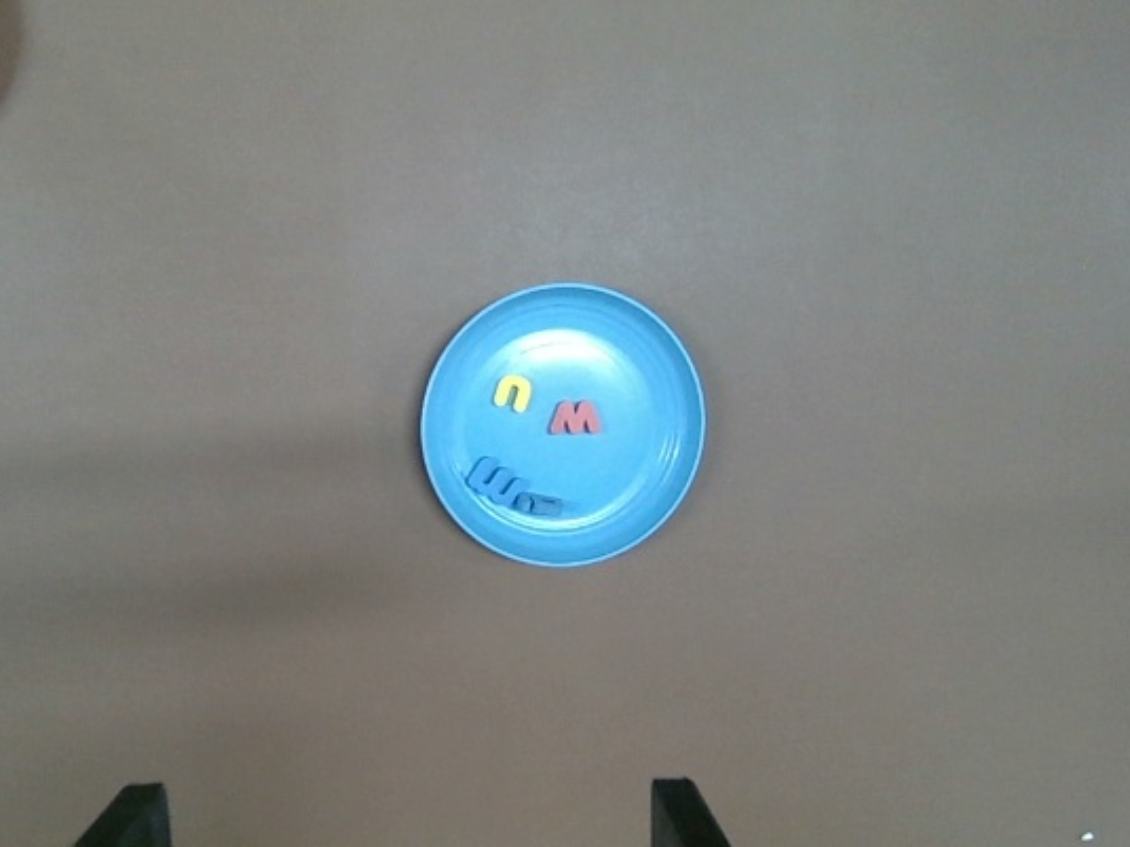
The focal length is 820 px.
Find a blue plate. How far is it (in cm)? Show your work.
Pixel: (562, 417)
Endpoints: (421, 424), (704, 424)
Size in the image = 704 - 421 = 283 px
Real size: about 19.7 cm
Depth = focal length * real size / size in the image = 820 * 19.7 / 283 = 57.1 cm
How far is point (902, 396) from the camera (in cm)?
59.1
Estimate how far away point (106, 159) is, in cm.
54.4
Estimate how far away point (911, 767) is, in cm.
65.3
